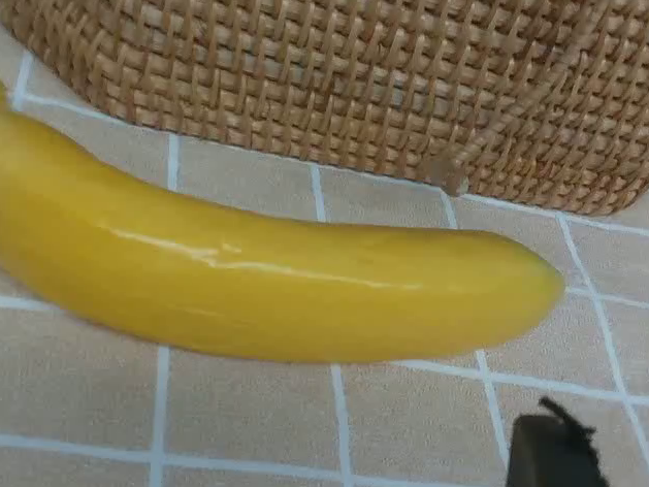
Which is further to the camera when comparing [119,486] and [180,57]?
[180,57]

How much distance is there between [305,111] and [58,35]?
0.234 feet

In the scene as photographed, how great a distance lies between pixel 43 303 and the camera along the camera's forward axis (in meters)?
0.205

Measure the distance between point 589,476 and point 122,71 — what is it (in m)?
0.190

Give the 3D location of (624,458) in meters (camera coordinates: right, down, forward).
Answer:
(0.076, 0.054, 0.238)

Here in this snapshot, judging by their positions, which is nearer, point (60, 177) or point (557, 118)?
point (60, 177)

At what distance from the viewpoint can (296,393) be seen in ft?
0.700

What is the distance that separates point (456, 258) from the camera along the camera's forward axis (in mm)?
214

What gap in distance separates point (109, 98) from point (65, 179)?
7.2 cm

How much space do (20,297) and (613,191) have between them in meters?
0.186

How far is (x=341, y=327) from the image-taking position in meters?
0.201

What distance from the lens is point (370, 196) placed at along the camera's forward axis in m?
0.280

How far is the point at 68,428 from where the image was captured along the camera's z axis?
187 mm

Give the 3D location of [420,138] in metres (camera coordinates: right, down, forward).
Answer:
(0.029, -0.031, 0.279)

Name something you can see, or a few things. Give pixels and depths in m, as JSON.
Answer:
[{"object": "banana", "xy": [239, 271], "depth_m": 0.191}]

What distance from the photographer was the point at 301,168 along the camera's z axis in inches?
10.91

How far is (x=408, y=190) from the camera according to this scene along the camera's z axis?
0.287 m

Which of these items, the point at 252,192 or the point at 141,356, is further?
the point at 252,192
